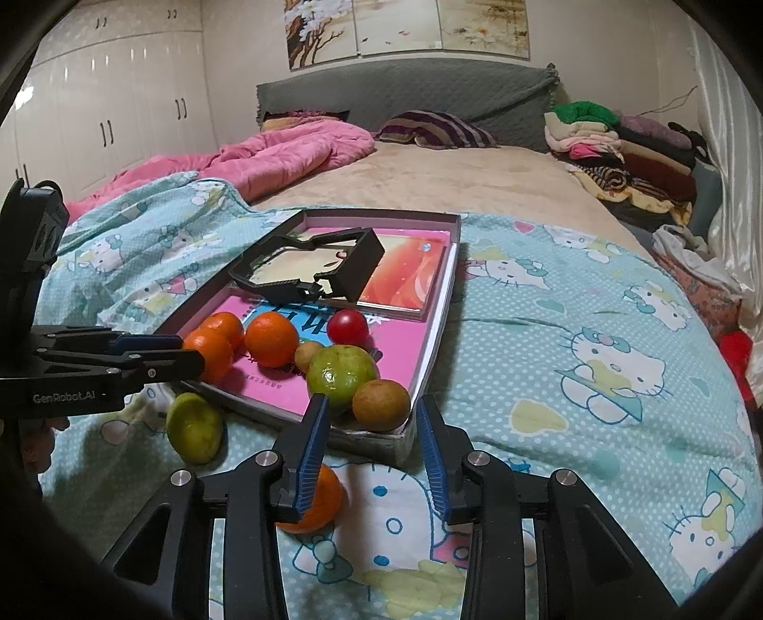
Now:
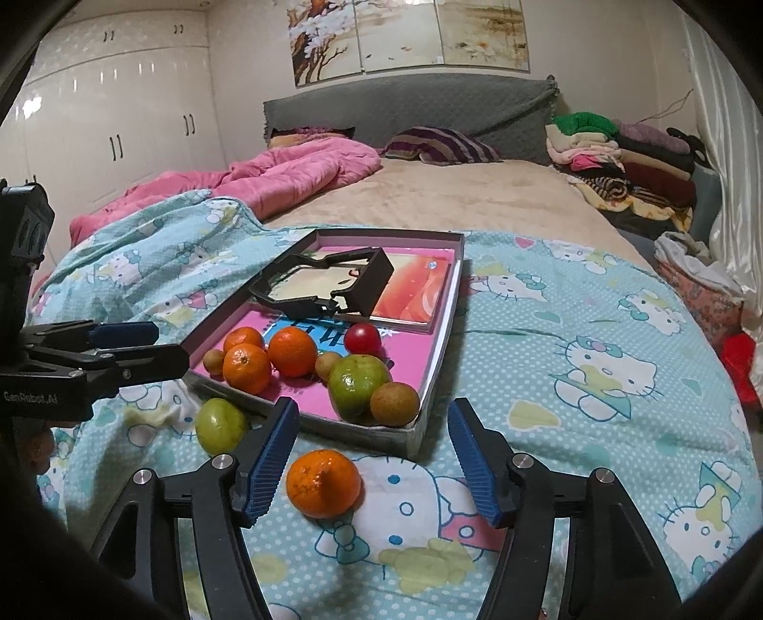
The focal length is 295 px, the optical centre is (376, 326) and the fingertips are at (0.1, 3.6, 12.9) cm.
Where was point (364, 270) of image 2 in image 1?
[351, 251]
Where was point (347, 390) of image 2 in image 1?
[327, 387]
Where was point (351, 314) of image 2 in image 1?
[336, 298]
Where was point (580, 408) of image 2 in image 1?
[589, 409]
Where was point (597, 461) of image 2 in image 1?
[606, 469]
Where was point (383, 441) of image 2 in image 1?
[368, 447]
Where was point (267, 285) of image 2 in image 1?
[249, 269]
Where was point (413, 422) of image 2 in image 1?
[402, 426]
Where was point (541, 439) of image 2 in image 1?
[548, 445]
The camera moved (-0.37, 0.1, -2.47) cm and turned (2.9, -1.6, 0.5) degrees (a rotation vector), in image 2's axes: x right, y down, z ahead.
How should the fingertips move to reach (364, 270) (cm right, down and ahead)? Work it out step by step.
Match in image 1: (351, 251)
Lens distortion: small
With the camera's turn undone = (351, 251) rotated by (-2.9, 1.6, -0.5) degrees = (359, 267)
Disparity in x = 359 - 364 = -5 px, too small to triangulate
Estimated depth ~ 28.9 cm
Right of the camera = (x - centre x) * depth / focal length = (364 - 376) * 28.9 / 295 = -1.2 cm
Down from the camera = (y - centre y) * depth / focal length = (270 - 326) * 28.9 / 295 = -5.5 cm
From the fingertips = (right, down, depth) - fingertips = (-1.2, -5.5, 28.9) - (0.1, 3.6, 12.9) = (-1.3, -9.1, 16.0) cm
Would the fingertips close on that exact spot? no
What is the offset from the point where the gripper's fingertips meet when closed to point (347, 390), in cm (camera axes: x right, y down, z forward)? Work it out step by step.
Match in image 1: (327, 387)
Lens distortion: small
With the camera's turn undone = (327, 387) rotated by (-2.9, 1.6, -0.5) degrees = (336, 403)
Disparity in y = 403 - 390 = 13 px
Pixels from centre = 403 - 326 = 77 px
Depth = (focal length * move down - pixels from centre * move ahead) / disparity = (295 * 0.1 - 77 * (-2.47)) / 13 = (29.5 - (-190.19)) / 13 = 219.69 / 13 = 16.9 cm
Right of the camera = (x - centre x) * depth / focal length = (347 - 376) * 16.9 / 295 = -1.7 cm
Down from the camera = (y - centre y) * depth / focal length = (390 - 326) * 16.9 / 295 = 3.7 cm
From the fingertips = (right, down, depth) - fingertips = (-1.7, 3.7, 16.9) - (0.1, 3.6, 12.9) = (-1.8, 0.1, 4.0) cm
Would the fingertips close on that exact spot? no
